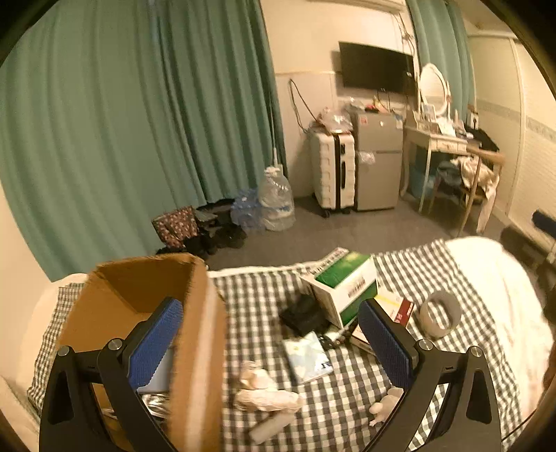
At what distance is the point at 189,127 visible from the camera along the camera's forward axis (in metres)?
1.62

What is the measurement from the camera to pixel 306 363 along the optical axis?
25.1 cm

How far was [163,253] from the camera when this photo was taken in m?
1.38

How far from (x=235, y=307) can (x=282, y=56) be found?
1820 mm

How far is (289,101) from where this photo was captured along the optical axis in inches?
58.81

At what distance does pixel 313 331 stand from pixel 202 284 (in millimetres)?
175

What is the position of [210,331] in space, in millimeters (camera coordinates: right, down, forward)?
(-73, 119, 239)

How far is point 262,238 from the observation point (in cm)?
151.6

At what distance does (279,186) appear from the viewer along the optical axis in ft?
4.57

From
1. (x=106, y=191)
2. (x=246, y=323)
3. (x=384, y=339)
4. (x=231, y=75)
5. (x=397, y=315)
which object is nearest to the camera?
(x=384, y=339)

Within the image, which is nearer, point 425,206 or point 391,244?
point 391,244

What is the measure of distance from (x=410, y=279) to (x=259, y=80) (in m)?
1.76

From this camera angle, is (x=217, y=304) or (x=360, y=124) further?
(x=360, y=124)

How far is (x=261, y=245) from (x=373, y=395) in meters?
1.28

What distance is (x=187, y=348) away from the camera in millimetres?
176

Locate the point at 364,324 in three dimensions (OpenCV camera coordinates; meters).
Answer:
(0.048, 0.045, 0.094)

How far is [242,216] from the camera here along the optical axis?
60.75 inches

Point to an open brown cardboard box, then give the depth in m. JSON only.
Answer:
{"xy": [139, 306], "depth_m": 0.345}
